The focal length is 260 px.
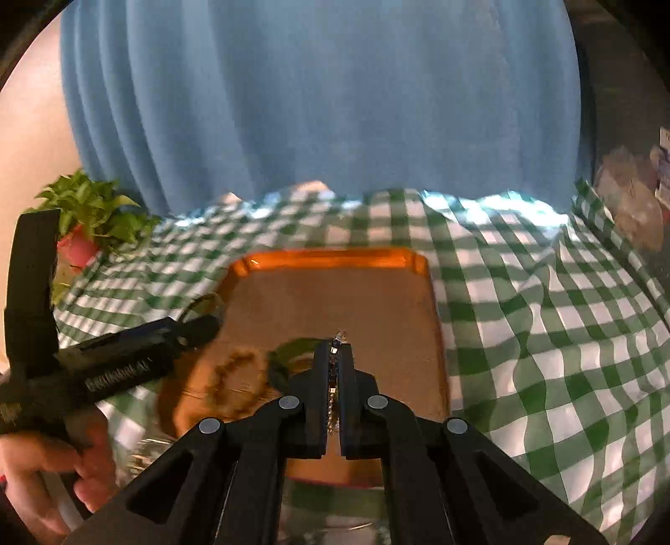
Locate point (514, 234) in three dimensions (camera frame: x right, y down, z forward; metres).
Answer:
(0.269, -0.074, 0.311)

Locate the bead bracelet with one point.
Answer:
[238,364]

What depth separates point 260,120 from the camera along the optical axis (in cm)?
39.2

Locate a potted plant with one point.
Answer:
[92, 209]

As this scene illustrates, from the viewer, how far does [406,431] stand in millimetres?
63

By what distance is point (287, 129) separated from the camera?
417 millimetres

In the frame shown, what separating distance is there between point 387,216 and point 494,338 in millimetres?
242

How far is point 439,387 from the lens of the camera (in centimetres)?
17.5

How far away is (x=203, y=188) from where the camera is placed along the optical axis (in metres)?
0.52

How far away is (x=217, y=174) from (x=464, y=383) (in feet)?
1.94

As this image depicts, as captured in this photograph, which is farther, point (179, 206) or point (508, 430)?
point (179, 206)

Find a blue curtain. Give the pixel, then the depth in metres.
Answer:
[318,105], 0.336 metres

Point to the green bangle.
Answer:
(289, 352)

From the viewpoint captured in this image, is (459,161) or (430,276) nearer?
(430,276)

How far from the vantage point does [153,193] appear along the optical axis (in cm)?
49.5

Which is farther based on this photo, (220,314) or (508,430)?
(220,314)

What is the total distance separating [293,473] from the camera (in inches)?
5.59

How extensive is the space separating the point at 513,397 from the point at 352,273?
21.6cm

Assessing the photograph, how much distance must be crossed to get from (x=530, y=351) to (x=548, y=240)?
224mm

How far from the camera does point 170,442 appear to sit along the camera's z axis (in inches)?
6.31

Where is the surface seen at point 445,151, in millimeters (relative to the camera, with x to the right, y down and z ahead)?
(169, -201, 324)
